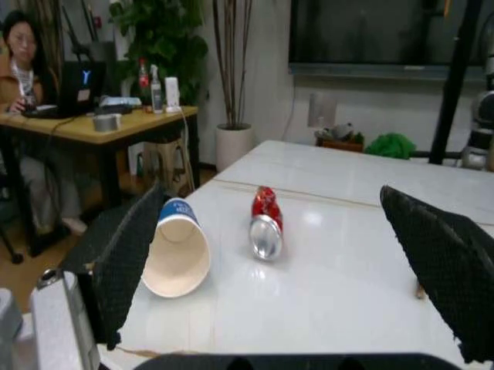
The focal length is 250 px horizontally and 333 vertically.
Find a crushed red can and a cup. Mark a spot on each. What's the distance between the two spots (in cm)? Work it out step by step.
Crushed red can: pixel (266, 223), depth ≈ 36.8 cm
Cup: pixel (179, 260), depth ≈ 34.2 cm
Offset across the image ≈ 12.6 cm
Depth offset = 36.8 − 34.2 = 2.6 cm
Straight-line distance = √(offset across the image² + depth offset²) = √(12.6² + 2.6²) = 12.9 cm
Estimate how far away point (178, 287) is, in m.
0.334
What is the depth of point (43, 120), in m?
1.408
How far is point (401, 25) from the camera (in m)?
1.909
